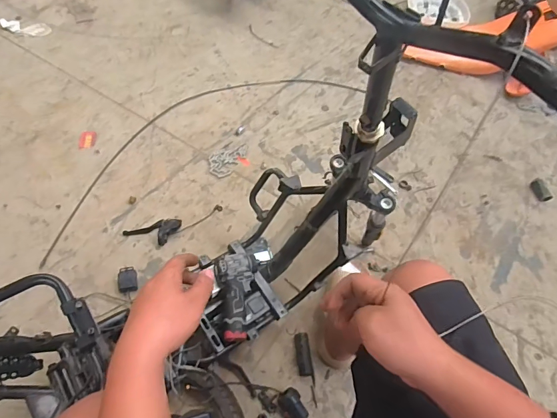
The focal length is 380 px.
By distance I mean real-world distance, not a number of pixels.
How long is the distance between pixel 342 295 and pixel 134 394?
234 mm

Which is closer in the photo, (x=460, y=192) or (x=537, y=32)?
(x=460, y=192)

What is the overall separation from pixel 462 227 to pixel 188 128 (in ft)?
3.148

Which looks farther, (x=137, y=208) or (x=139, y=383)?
(x=137, y=208)

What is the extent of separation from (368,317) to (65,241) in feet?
3.134

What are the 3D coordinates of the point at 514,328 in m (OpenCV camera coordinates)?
(0.609, 0.308, 1.067)

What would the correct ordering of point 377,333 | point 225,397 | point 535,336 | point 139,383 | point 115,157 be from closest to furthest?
point 139,383 → point 377,333 → point 225,397 → point 535,336 → point 115,157

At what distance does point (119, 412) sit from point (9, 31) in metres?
1.795

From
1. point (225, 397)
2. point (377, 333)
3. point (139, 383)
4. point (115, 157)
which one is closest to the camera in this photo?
point (139, 383)

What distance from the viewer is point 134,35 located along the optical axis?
1577 mm

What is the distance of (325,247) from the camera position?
1193 millimetres

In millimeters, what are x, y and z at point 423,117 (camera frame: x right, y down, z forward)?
(533, -339, 1473)

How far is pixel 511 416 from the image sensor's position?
34.6 cm

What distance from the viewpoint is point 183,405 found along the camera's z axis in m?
0.824

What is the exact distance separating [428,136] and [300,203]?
60.7cm

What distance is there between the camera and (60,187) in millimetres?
1136

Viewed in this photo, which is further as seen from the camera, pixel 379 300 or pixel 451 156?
pixel 451 156

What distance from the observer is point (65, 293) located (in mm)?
542

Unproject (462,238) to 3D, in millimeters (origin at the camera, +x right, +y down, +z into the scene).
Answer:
(560, 88, 1240)

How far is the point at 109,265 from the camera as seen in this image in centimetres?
102.3

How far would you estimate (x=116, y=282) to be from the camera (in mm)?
999

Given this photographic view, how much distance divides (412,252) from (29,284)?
0.990 meters

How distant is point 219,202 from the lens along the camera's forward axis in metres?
1.188
